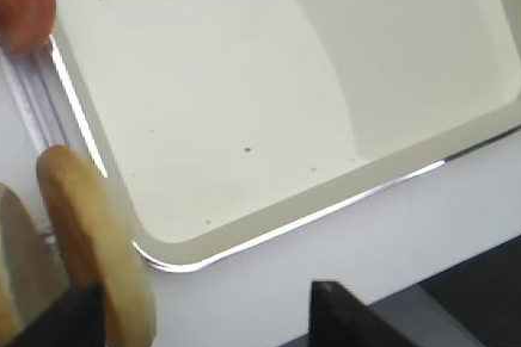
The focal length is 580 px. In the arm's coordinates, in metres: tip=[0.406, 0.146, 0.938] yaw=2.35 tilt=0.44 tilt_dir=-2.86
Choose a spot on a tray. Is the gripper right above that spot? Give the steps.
Tray: at (258, 78)
Spot straight below the gripper: (125, 247)
Gap right in the image ≈ 0.065 m
Gap up in the image ≈ 0.085 m
Image right, in the arm's axes = (cos(yaw), sin(yaw)) = (cos(2.35), sin(2.35)) = (-0.703, 0.711)
Image up, in the arm's axes = (-sin(yaw), cos(yaw)) = (-0.711, -0.703)
Move = gap right * image right + gap up * image up = 0.065 * (-0.703, 0.711) + 0.085 * (-0.711, -0.703) = (-0.106, -0.014) m
New position = tip + move = (0.406, 0.146) + (-0.106, -0.014) = (0.300, 0.132) m
Distance to move = sqrt((-0.106)^2 + (-0.014)^2) = 0.107 m
Lined up (within 0.02 m)? 0.107 >= 0.02, so no
